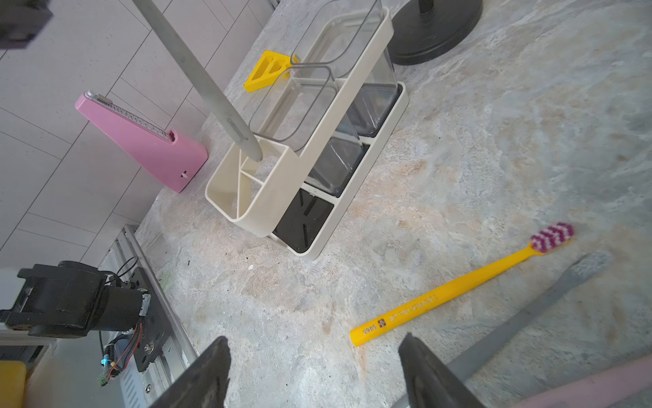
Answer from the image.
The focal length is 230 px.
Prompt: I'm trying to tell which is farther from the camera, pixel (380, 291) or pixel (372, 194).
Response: pixel (372, 194)

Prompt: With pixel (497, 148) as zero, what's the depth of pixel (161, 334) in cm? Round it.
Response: 14

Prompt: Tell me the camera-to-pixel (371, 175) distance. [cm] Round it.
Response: 27

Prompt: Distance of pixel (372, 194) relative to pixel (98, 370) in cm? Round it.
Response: 58

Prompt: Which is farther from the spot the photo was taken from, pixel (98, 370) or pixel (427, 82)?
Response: pixel (98, 370)

